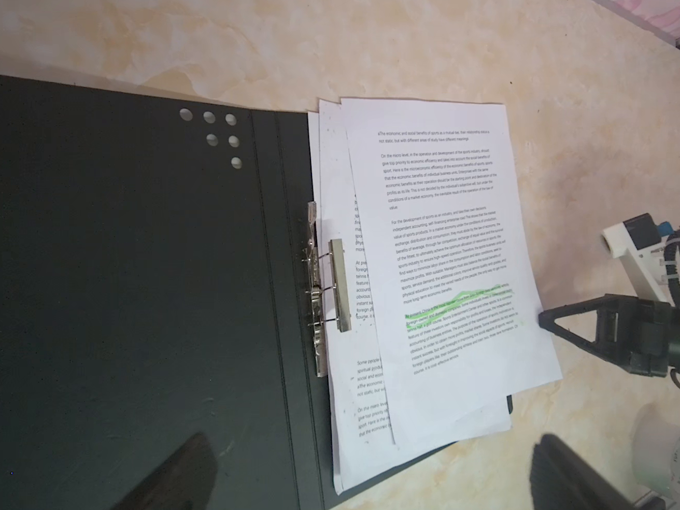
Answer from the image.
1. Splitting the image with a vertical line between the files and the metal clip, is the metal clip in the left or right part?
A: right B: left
B
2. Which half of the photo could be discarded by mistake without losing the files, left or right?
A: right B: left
B
